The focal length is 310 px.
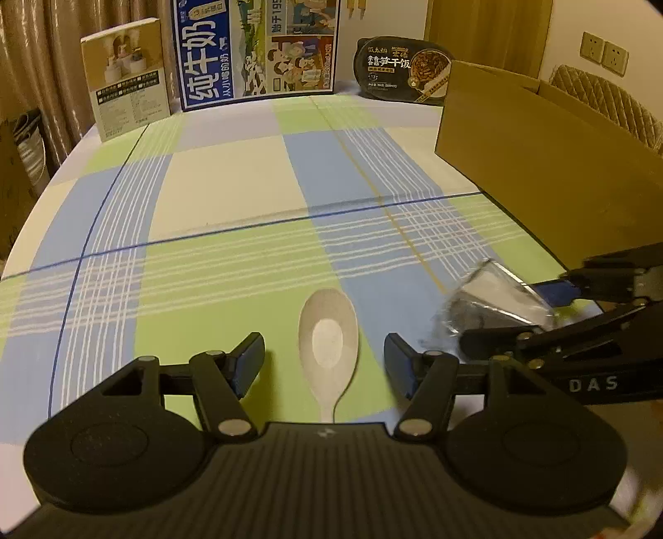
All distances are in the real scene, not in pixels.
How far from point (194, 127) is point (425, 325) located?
414mm

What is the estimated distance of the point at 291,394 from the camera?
0.157m

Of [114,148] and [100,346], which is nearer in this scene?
[100,346]

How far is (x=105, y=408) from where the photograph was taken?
5.6cm

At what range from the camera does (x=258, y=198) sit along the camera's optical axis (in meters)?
0.279

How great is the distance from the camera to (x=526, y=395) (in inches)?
2.44

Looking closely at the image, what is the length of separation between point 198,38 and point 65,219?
338mm

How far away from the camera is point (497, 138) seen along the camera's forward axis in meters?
0.264

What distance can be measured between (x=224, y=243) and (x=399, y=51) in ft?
1.572

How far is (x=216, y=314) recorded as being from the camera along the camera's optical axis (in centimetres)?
19.1

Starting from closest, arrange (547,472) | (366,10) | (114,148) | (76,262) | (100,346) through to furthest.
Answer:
(547,472)
(100,346)
(76,262)
(114,148)
(366,10)

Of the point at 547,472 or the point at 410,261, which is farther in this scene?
the point at 410,261

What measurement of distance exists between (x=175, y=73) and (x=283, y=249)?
1.305 ft

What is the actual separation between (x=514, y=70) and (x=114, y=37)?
3.321 feet

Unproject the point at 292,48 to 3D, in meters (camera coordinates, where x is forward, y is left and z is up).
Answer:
(0.429, 0.055, 0.362)

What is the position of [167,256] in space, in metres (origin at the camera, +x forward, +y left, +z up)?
(0.224, 0.125, 0.005)

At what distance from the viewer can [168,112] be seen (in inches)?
17.08

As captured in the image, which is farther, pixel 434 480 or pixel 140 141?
pixel 140 141

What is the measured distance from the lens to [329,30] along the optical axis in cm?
42.0

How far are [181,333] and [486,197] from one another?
1.050 ft

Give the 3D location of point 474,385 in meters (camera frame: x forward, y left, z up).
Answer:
(0.086, -0.048, -0.039)

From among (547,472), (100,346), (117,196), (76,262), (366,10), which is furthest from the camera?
(366,10)

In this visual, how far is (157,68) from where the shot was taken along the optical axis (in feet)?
1.207
